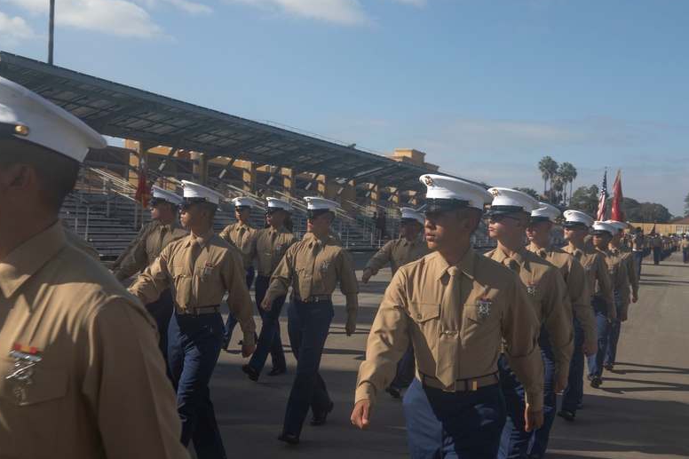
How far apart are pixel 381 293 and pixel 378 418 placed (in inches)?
466

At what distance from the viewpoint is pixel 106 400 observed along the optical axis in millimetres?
1669

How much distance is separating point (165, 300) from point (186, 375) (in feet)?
6.40

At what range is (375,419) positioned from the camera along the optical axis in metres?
7.11

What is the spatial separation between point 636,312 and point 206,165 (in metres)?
18.9

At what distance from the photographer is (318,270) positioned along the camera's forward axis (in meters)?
7.09

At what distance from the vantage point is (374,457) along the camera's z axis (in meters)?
5.91

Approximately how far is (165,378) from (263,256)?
368 inches

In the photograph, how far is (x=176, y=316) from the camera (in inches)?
216

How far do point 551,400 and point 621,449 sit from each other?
135 centimetres

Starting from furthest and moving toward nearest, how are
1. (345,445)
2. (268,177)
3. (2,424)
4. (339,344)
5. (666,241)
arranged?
(666,241)
(268,177)
(339,344)
(345,445)
(2,424)

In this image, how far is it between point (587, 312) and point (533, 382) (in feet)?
9.88

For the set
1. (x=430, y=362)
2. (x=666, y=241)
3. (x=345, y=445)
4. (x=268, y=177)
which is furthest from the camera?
(x=666, y=241)

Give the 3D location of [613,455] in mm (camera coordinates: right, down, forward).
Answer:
(2386, 2005, 6307)

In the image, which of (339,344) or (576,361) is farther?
(339,344)

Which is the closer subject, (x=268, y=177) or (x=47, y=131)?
(x=47, y=131)

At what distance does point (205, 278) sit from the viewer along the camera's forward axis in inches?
218

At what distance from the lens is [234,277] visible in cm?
565

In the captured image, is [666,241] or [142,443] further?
[666,241]

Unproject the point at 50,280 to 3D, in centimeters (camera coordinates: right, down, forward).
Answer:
(-73, 13, 177)

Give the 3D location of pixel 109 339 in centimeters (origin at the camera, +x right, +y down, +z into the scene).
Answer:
(-55, 26, 167)

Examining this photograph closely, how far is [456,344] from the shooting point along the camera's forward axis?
11.7ft

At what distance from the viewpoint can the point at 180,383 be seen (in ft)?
17.0
